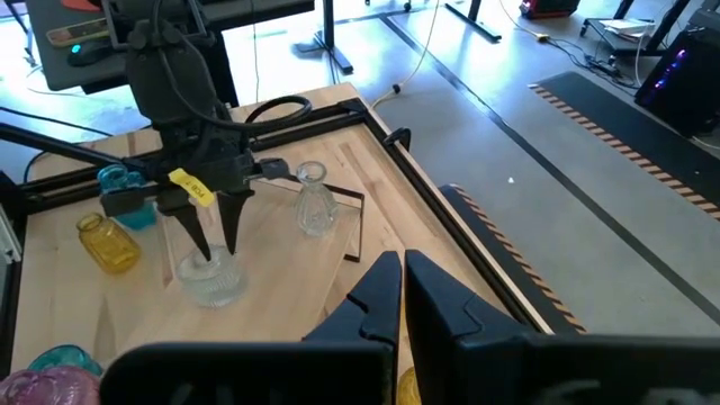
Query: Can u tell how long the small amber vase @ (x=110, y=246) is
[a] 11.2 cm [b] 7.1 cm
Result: a
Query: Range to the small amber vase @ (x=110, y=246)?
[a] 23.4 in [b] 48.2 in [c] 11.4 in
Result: a
